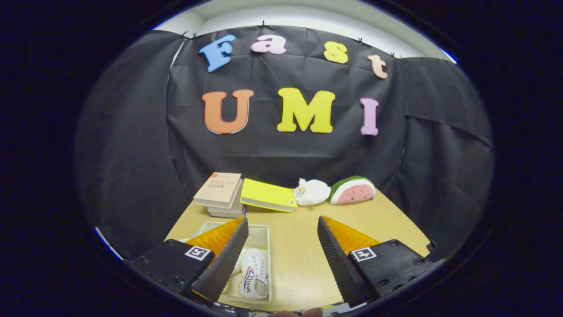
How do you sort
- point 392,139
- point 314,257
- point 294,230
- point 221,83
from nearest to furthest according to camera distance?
point 314,257 < point 294,230 < point 221,83 < point 392,139

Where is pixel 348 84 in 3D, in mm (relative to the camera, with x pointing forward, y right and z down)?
(750, 427, -601)

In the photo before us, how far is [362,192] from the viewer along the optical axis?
67.3 cm

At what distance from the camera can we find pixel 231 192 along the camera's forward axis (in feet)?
1.78

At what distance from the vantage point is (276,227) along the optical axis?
0.52 m

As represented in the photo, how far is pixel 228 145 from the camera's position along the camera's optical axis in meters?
0.81

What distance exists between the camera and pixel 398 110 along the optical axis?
0.81m

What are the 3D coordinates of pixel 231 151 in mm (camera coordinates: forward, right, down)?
(820, -332, -73)

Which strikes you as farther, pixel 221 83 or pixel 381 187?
pixel 381 187

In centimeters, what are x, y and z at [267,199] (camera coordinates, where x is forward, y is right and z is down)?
(57.0, -7.7, 18.1)

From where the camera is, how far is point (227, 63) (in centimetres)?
62.7

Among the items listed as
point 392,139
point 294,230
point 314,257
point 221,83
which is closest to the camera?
point 314,257

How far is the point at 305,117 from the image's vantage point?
81.0cm

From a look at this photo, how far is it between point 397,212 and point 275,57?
1255mm

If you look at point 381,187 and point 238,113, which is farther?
point 381,187

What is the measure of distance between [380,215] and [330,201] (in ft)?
0.95

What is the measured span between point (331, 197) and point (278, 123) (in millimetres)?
555

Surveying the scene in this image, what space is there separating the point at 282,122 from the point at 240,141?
0.921ft

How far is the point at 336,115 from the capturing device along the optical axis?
0.82 metres

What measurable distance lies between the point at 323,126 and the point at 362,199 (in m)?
0.55

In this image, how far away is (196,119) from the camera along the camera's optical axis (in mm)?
723

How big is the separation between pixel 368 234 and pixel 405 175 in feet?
2.76
